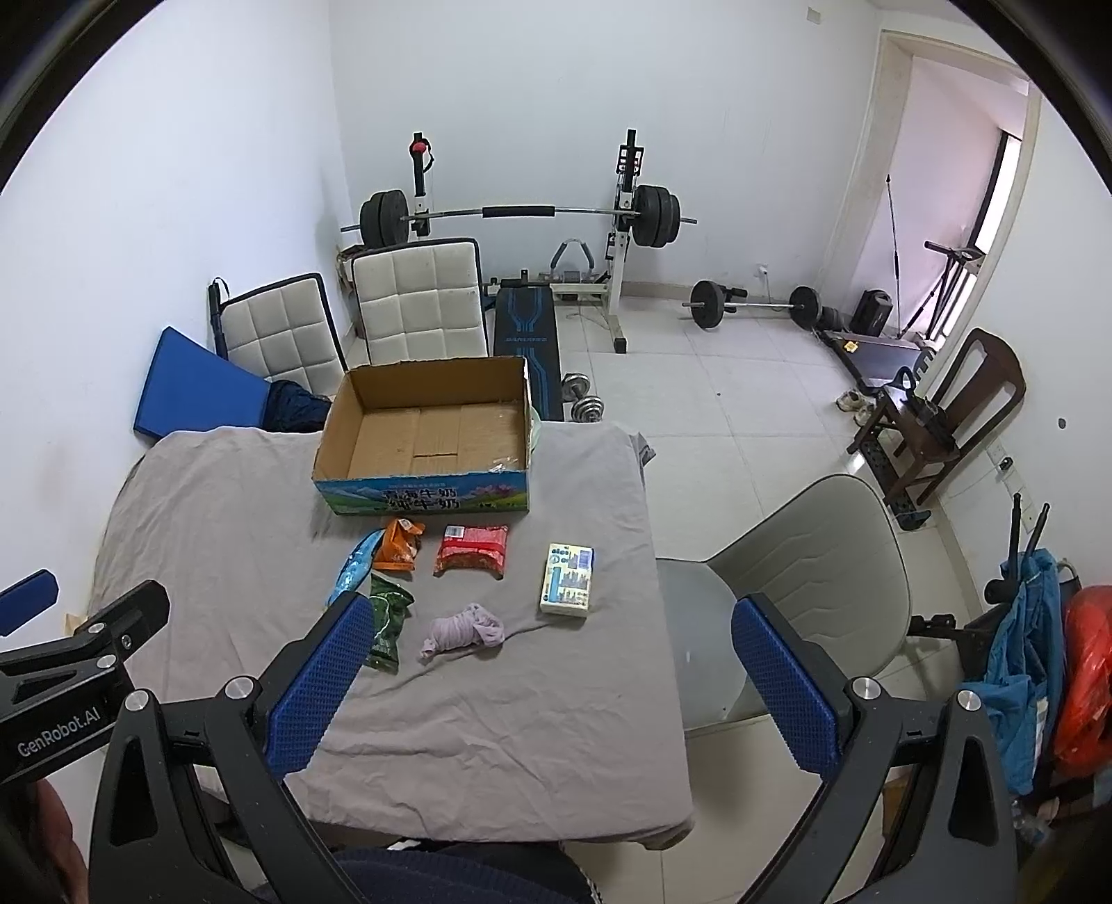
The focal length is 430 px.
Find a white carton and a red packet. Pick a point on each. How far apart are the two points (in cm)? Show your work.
White carton: pixel (568, 581), depth ≈ 57.7 cm
Red packet: pixel (473, 548), depth ≈ 62.1 cm
Offset across the image ≈ 14.4 cm
Depth offset = 62.1 − 57.7 = 4.4 cm
Total distance = √(offset across the image² + depth offset²) = √(14.4² + 4.4²) = 15.1 cm
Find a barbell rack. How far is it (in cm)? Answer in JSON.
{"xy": [520, 211], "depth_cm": 173.0}
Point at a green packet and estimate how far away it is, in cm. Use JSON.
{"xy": [386, 619], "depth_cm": 52.9}
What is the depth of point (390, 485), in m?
0.59
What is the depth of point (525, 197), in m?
1.94
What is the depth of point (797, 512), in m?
0.73
